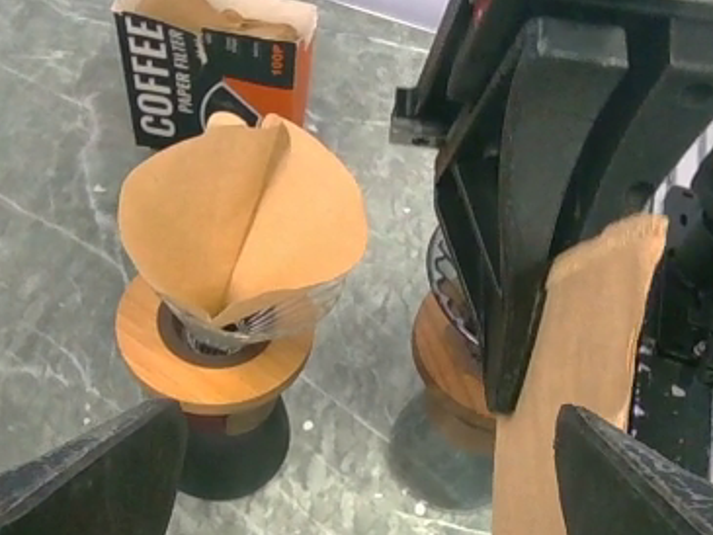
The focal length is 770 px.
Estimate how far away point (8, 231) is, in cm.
57.5
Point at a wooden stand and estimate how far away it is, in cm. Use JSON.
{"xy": [448, 371], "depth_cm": 40.1}
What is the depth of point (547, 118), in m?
0.177
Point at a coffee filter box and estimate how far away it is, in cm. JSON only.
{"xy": [209, 49], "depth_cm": 55.7}
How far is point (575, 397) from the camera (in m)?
0.195
